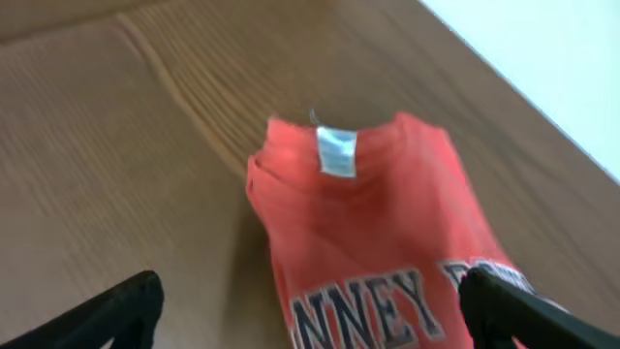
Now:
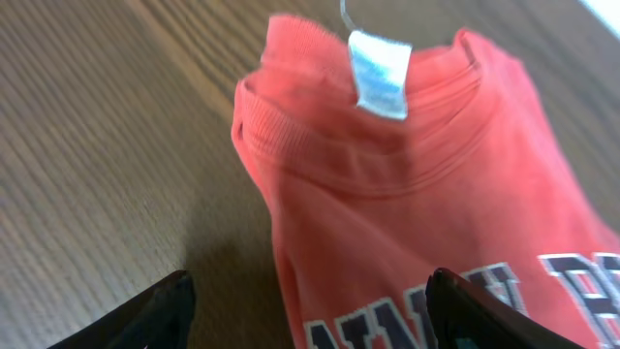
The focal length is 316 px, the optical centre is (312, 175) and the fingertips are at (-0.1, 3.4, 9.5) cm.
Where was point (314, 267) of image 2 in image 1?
[296, 266]
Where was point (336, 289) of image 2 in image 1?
[306, 279]
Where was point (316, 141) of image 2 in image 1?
[296, 195]
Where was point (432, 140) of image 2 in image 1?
[373, 189]
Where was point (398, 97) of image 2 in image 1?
[349, 163]
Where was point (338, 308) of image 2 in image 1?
[307, 290]
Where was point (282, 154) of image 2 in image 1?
[277, 203]
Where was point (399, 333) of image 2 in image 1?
[341, 302]
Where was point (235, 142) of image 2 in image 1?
[248, 194]
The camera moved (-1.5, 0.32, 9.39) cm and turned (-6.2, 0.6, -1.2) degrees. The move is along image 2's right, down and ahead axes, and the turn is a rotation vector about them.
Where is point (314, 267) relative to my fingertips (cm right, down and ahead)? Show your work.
In image 1: (296, 266)
Lens distortion: small
Corrected for the turn = (296, 266) rotated by (6.2, -0.6, 1.2) degrees = (292, 230)
Disparity in y = 230 - 267 = -37 px
Pixels from centre = 230 - 175 = 55 px
Depth = (focal length * move down - pixels from centre * move ahead) / disparity = (316 * 0.32 - 55 * 9.39) / (-37) = (101.12 - 516.45) / (-37) = -415.33 / (-37) = 11.2 cm
Right of the camera = (x - centre x) * depth / focal length = (314 - 312) * 11.2 / 316 = 0.1 cm
Down from the camera = (y - centre y) * depth / focal length = (267 - 175) * 11.2 / 316 = 3.3 cm
Offset = (right, down, depth) - fingertips = (0.1, 3.3, 11.2) - (-0.1, 3.4, 9.5) = (0.2, -0.1, 1.7) cm
If I closed now, would that point be between the fingertips? no
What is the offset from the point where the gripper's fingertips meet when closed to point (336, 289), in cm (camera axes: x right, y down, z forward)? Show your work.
In image 1: (306, 279)
Lens distortion: small
Corrected for the turn = (306, 279) rotated by (6.2, -0.6, 1.2) degrees = (301, 242)
Disparity in y = 242 - 289 = -47 px
Pixels from centre = 242 - 175 = 67 px
Depth = (focal length * move down - pixels from centre * move ahead) / disparity = (316 * 0.32 - 67 * 9.39) / (-47) = (101.12 - 629.13) / (-47) = -528.01 / (-47) = 11.2 cm
Right of the camera = (x - centre x) * depth / focal length = (336 - 312) * 11.2 / 316 = 0.9 cm
Down from the camera = (y - centre y) * depth / focal length = (289 - 175) * 11.2 / 316 = 4.0 cm
Offset = (right, down, depth) - fingertips = (0.9, 4.0, 11.2) - (-0.1, 3.4, 9.5) = (1.0, 0.6, 1.7) cm
If I closed now, would that point be between the fingertips? maybe
